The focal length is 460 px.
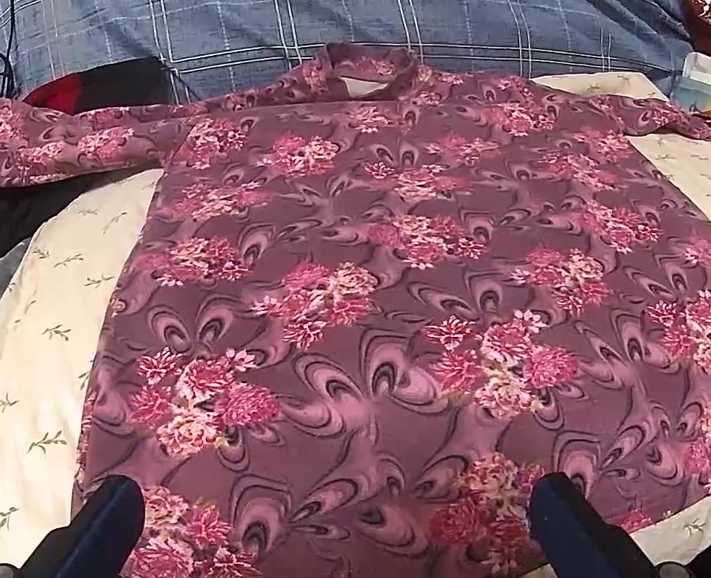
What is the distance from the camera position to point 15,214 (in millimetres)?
352

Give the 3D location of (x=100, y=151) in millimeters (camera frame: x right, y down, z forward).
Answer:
(-223, -130, 352)

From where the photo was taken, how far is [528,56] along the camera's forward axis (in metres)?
0.517

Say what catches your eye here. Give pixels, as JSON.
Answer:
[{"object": "purple floral shirt", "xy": [434, 320]}]

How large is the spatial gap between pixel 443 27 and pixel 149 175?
387 millimetres

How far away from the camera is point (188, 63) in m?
0.477

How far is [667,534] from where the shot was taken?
14.6 cm

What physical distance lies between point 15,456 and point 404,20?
57.0cm

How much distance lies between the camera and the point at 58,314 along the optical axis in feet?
0.829

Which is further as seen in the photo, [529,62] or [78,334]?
[529,62]

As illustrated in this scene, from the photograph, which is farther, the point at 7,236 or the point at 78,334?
the point at 7,236

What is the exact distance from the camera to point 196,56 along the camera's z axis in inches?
18.69

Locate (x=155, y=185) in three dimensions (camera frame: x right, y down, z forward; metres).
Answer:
(-0.164, -0.090, 0.349)

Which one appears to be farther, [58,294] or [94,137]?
[94,137]

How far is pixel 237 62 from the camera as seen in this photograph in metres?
0.486

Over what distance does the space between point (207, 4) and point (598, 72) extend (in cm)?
51.4

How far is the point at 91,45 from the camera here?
1.453 feet

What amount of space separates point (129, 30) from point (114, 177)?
0.768ft
